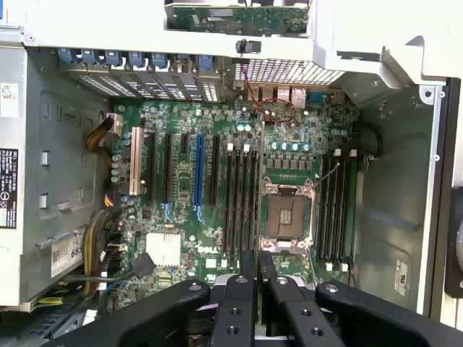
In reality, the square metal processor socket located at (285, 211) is 5 cm wide.
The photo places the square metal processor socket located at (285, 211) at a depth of 37 cm.
